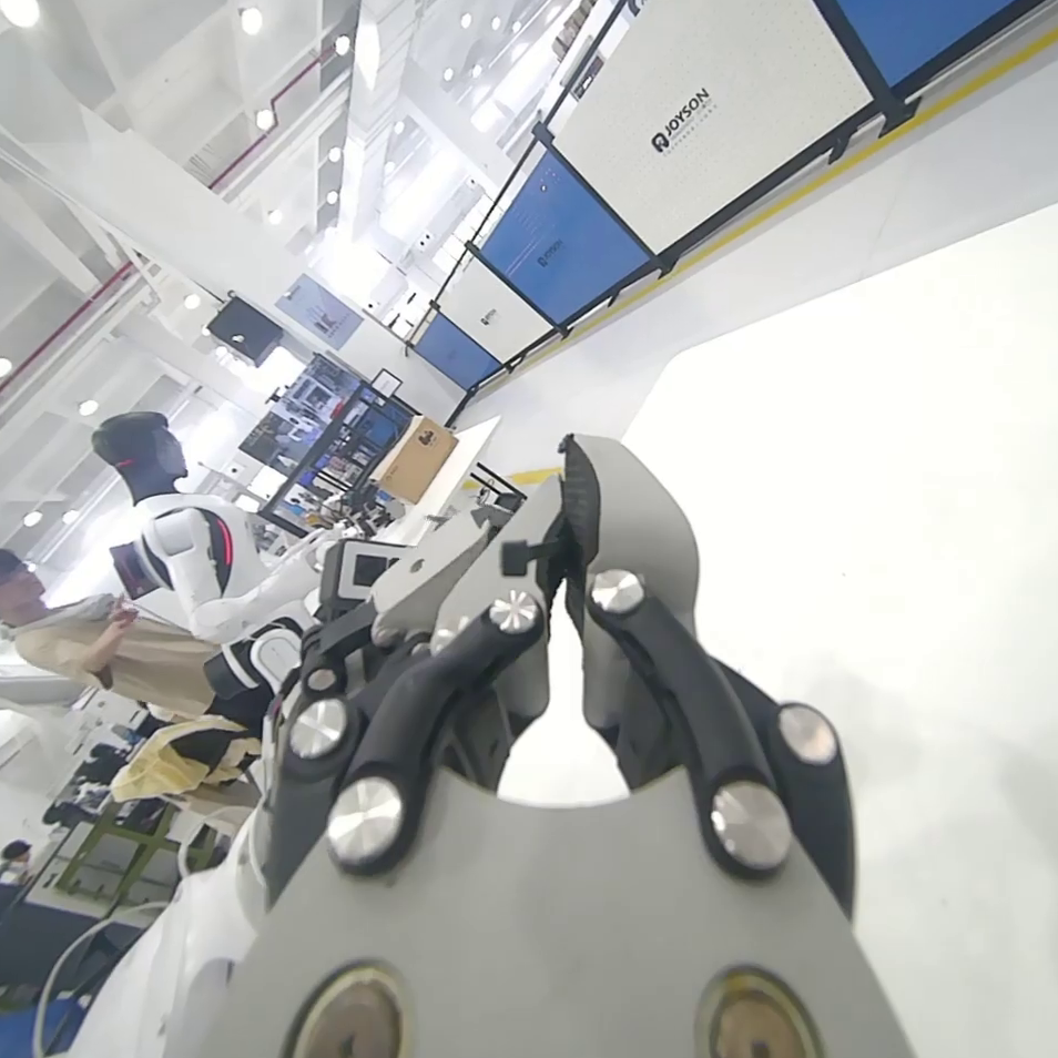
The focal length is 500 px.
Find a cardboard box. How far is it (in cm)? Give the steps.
Location: (413, 464)
Edge pixels: (391, 494), (439, 425)
Size in pixels = sqrt((439 - 391)**2 + (494 - 425)**2) = 84 px
Physical size ~ 30.9 cm
Distance from the camera = focal length * physical size / size in pixels = 500 * 30.9 / 84 = 183.9 cm
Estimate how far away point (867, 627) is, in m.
0.285
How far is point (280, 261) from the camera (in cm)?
367.7
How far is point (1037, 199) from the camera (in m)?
1.274
